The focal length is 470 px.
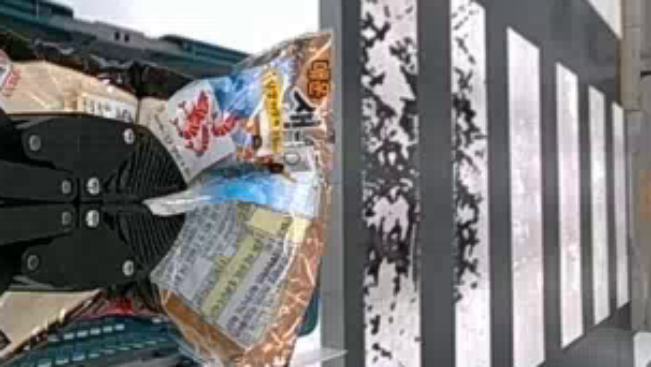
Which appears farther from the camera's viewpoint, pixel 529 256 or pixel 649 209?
pixel 649 209

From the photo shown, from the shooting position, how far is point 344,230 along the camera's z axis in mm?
1759

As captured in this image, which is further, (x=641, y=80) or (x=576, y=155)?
(x=641, y=80)

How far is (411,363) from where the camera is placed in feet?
6.70

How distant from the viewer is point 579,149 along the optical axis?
4000mm

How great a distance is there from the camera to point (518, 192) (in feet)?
9.79

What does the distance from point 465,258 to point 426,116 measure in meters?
0.79

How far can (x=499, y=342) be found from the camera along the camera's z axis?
2.71 meters

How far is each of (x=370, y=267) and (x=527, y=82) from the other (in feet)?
6.71

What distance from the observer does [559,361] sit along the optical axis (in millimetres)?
3451

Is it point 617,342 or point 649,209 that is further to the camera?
point 649,209

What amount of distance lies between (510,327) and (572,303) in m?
1.27

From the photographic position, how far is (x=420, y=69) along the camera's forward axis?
7.197 ft

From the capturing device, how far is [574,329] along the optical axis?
147.05 inches

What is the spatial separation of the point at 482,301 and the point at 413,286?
706mm

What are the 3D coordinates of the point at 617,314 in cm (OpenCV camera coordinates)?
(311.1, 139.7, 483.7)

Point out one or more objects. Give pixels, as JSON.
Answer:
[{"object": "bag", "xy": [246, 269]}]

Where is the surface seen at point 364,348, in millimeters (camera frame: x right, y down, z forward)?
(153, 655, 1814)
